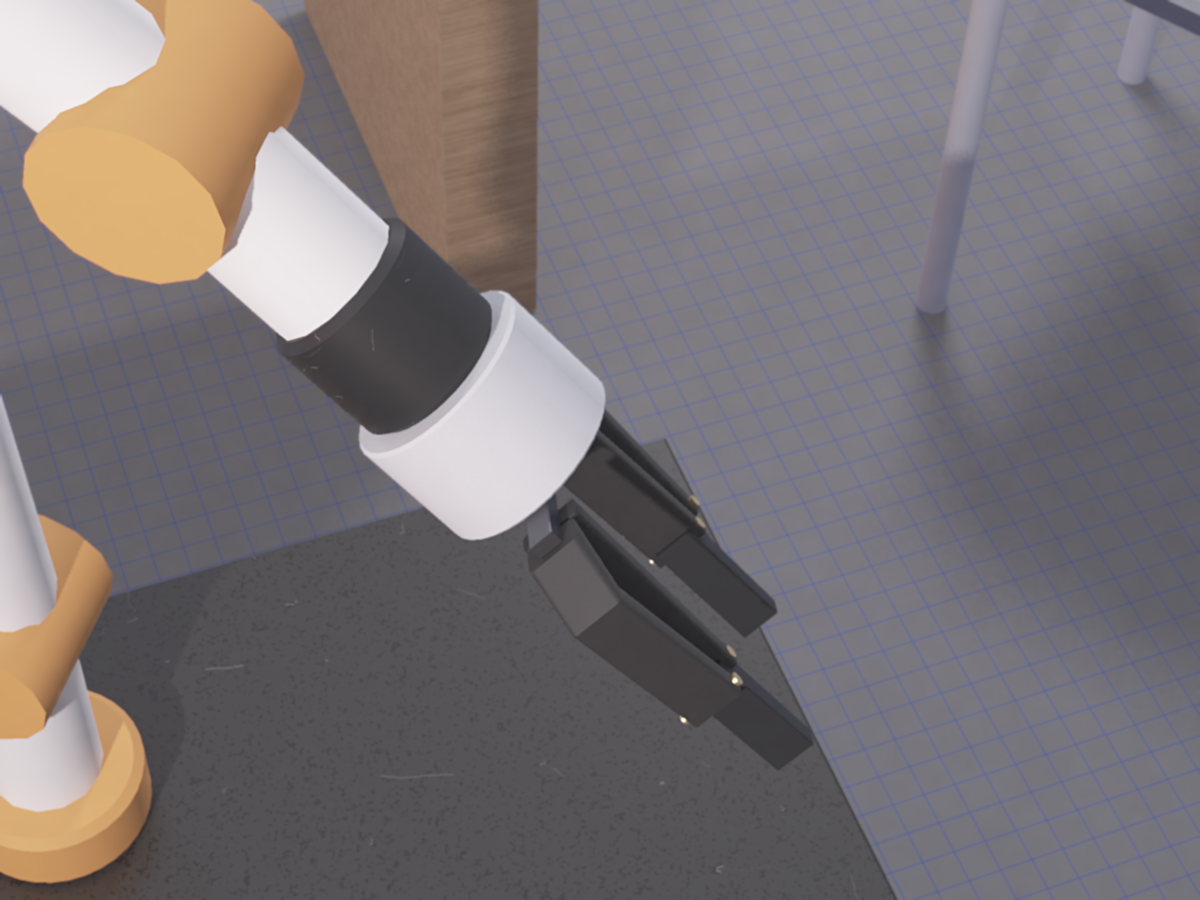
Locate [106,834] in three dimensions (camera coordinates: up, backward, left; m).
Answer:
(-0.163, -1.039, 0.210)

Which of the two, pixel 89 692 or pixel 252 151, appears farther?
pixel 89 692

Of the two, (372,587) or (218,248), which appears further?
(372,587)

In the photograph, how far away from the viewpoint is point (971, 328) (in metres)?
2.212

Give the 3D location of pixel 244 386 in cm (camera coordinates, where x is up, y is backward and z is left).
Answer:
(5.6, -214.8, 31.2)

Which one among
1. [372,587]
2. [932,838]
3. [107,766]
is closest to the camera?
[107,766]

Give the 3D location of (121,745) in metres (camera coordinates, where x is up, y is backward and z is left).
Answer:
(-0.128, -1.056, 0.207)

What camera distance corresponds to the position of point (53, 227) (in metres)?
0.724

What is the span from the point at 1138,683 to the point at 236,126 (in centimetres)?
141.0

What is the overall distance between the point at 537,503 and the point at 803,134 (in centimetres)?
164.0

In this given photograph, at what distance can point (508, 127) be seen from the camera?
79.42 inches

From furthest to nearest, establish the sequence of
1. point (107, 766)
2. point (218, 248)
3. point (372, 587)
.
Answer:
point (372, 587)
point (107, 766)
point (218, 248)

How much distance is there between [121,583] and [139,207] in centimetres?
134.6

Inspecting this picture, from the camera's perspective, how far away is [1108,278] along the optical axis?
7.394ft

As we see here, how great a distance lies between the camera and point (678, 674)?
2.525 ft

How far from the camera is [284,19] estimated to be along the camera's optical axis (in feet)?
8.017

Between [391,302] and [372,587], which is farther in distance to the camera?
[372,587]

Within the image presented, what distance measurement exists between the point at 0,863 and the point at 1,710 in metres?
0.122

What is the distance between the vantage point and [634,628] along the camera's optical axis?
754mm

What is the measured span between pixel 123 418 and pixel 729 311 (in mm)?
548

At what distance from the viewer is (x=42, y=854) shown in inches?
40.55

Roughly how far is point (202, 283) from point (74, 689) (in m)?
1.264

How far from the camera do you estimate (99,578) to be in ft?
3.193
